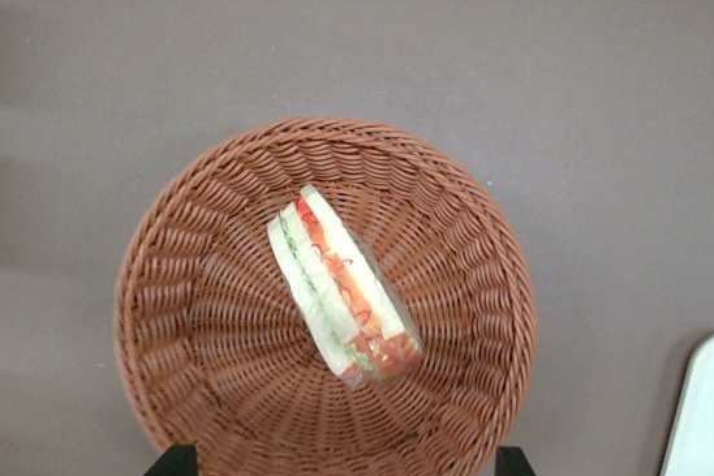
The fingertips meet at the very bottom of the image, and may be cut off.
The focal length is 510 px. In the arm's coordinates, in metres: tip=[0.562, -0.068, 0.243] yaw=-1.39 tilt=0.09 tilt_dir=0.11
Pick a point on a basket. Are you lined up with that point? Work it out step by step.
Basket: pixel (304, 451)
Going straight down, the gripper lands at: (363, 371)
Gap right in the image ≈ -0.054 m
Gap up in the image ≈ -0.092 m
Image right, in the arm's axes = (cos(yaw), sin(yaw)) = (cos(-1.39), sin(-1.39)) = (0.180, -0.984)
Image up, in the arm's axes = (-sin(yaw), cos(yaw)) = (0.984, 0.180)
Move = gap right × image right + gap up × image up = -0.054 × (0.180, -0.984) + (-0.092) × (0.984, 0.180) = (-0.100, 0.037) m
New position = tip + move = (0.562, -0.068) + (-0.100, 0.037) = (0.462, -0.031) m
Distance to move = √((-0.100)² + 0.037²) = 0.107 m
Lined up (within 0.02 m)? 0.107 ≥ 0.02, so no
